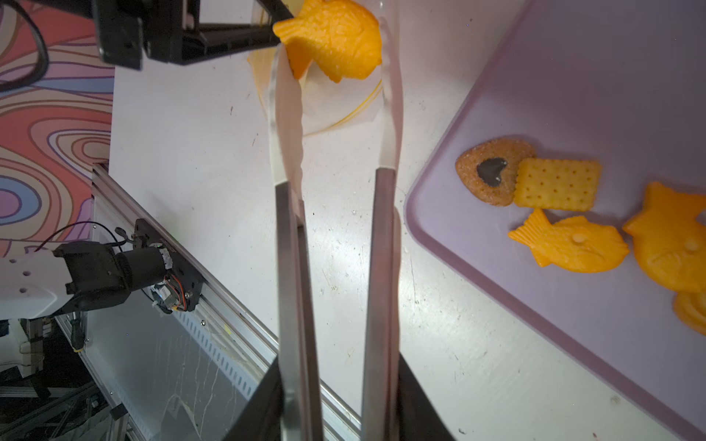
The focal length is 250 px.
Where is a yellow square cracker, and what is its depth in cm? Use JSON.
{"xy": [557, 184], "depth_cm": 17.9}
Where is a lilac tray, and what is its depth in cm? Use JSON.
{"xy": [592, 81], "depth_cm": 17.5}
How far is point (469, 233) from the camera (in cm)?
22.2
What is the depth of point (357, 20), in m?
0.135
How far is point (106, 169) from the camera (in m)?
0.540
